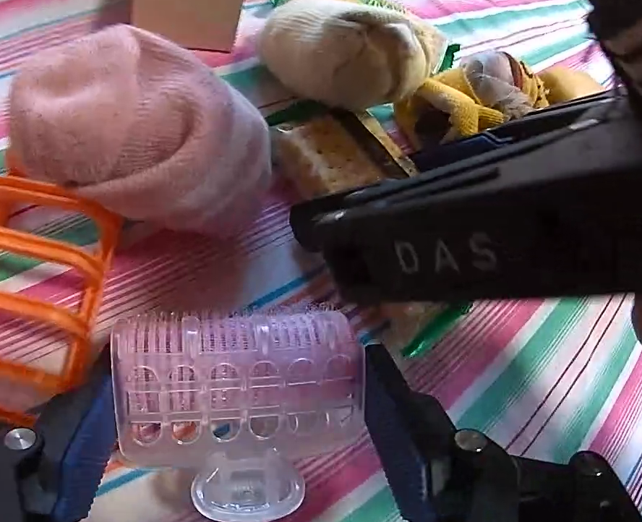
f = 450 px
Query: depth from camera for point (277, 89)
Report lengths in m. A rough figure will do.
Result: Point (277, 89) sits about 0.19 m away.
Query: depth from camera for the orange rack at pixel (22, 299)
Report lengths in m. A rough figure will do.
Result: The orange rack at pixel (22, 299) sits about 0.11 m away.
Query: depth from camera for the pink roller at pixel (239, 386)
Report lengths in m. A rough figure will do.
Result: The pink roller at pixel (239, 386) sits about 0.11 m away.
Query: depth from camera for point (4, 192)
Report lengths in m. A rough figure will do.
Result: Point (4, 192) sits about 0.11 m away.
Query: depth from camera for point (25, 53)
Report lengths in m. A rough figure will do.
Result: Point (25, 53) sits about 0.16 m away.
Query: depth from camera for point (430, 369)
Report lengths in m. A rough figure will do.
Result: Point (430, 369) sits about 0.16 m away.
